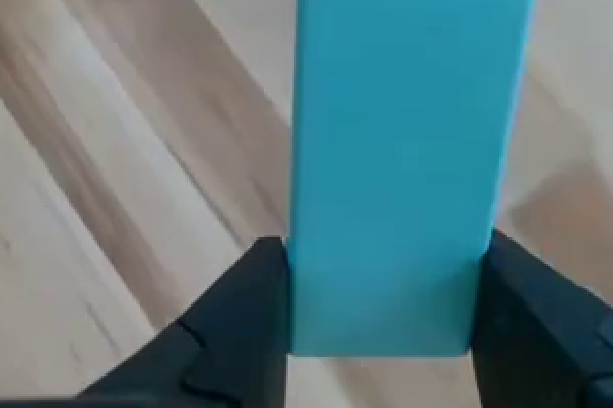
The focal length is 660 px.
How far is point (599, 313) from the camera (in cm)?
7.6
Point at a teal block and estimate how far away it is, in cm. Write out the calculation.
Position in the image: (415, 7)
Endpoints: (295, 145), (504, 154)
Span in the image = √((504 - 295)² + (154 - 145)²) = 209 px
Physical span ≈ 2.8 cm
Distance = focal length · physical span / span in the image = 660 · 2.8 / 209 = 8.8 cm
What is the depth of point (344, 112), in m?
0.09
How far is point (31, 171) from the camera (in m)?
0.27
